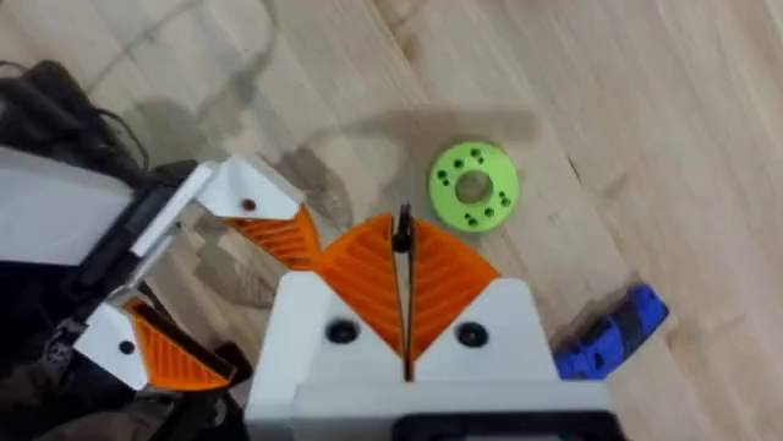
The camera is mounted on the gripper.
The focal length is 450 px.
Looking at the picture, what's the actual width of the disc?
Around 8.8 cm, I'd say.
